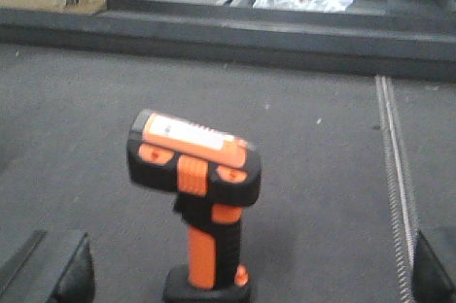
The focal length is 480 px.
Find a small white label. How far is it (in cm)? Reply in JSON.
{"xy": [175, 129], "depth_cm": 36.6}
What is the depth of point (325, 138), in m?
0.710
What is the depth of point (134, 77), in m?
0.902
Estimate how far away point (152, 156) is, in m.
0.342
